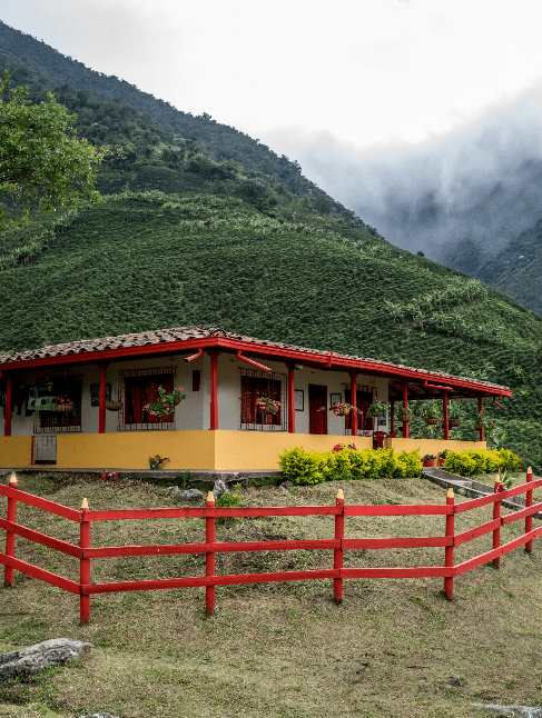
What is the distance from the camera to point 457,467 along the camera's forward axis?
19.2 meters

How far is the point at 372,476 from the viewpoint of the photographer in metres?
15.5

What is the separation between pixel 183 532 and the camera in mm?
9898

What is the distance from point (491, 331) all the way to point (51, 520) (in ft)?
105

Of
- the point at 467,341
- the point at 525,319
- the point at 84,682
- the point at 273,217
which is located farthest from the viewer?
the point at 273,217

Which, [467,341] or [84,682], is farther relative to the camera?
[467,341]

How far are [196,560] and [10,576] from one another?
229 cm

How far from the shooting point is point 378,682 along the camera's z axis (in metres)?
5.82

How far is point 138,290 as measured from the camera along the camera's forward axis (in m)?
49.8

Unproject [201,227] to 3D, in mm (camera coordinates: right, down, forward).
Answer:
(-6468, -12362, 62562)

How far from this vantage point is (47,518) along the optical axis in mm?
11109

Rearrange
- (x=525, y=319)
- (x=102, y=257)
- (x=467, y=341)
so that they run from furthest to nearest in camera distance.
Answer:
1. (x=102, y=257)
2. (x=525, y=319)
3. (x=467, y=341)

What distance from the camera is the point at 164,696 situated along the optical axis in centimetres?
520

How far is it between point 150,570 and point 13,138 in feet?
35.6

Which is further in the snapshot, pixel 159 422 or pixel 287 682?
pixel 159 422

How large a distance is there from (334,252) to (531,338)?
60.2ft

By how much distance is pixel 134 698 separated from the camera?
202 inches

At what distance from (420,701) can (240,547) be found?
2.34 m

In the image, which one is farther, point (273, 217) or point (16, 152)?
point (273, 217)

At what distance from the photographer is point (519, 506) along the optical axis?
15.4 metres

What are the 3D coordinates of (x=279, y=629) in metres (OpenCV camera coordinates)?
(0.09, 2.78, 6.86)

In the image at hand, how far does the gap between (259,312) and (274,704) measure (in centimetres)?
4188

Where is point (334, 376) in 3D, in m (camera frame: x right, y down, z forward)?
(1.79, 0.49, 18.83)
